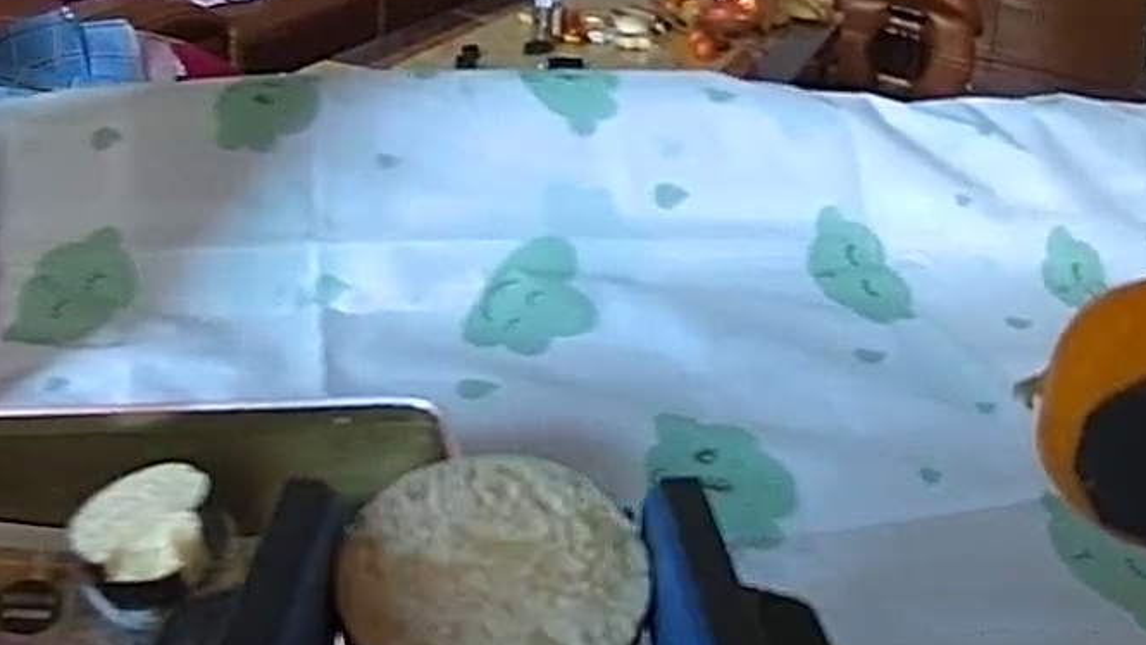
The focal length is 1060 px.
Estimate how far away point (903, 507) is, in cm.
29.6
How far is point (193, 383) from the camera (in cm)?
33.9
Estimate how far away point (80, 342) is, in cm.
35.9
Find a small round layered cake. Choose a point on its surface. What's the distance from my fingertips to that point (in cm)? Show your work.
Where the fingertips would meet: at (488, 518), depth ≈ 13.1 cm
Small round layered cake: at (497, 585), depth ≈ 10.7 cm
Forward = object depth − fingertip depth = 10.7 − 13.1 = -2.4 cm
Right of the fingertips ≈ 0.1 cm
Down from the fingertips ≈ 0.1 cm
Total distance = √(forward² + right² + down²) = √((-2.4)² + 0.1² + 0.1²) = 2.4 cm
